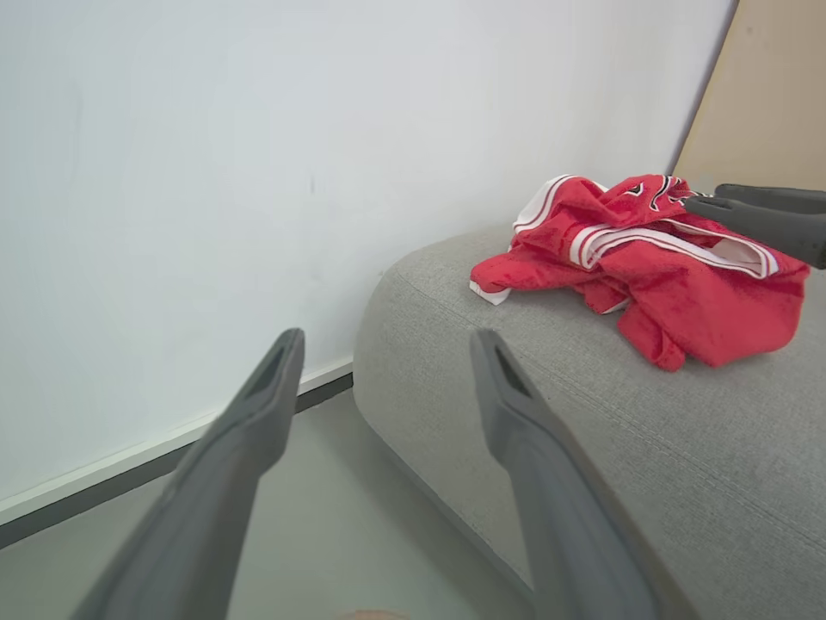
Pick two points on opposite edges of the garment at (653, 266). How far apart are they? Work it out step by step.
Actual span ~ 25.9 cm
Edges: (520, 215), (798, 322)
Apparent span = sqrt((798 - 520)**2 + (322 - 215)**2) = 298 px
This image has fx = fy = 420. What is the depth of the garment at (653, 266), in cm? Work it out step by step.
Distance = focal length * actual span / apparent span = 420 * 25.9 / 298 = 36.5 cm
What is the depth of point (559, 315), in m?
0.41
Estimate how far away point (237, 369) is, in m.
0.60
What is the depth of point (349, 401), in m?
0.75
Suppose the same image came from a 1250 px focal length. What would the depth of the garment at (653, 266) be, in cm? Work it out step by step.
Distance = focal length * actual span / apparent span = 1250 * 25.9 / 298 = 108.6 cm
